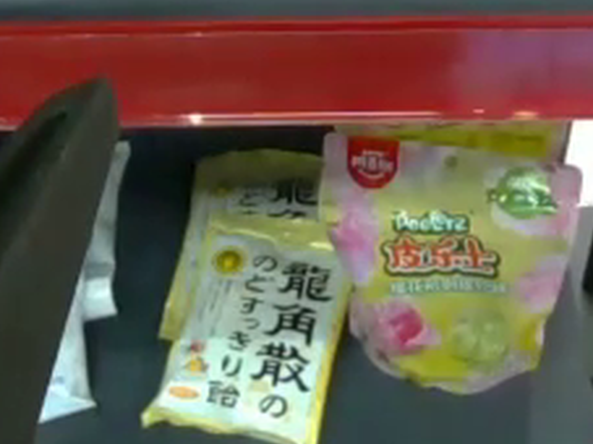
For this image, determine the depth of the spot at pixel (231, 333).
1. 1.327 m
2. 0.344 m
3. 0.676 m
3. 0.676 m
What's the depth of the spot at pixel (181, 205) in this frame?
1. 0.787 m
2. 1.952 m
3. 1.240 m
1. 0.787 m
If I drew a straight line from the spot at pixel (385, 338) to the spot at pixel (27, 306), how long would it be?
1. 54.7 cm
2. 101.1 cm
1. 54.7 cm
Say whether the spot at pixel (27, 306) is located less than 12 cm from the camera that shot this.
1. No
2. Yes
2. Yes
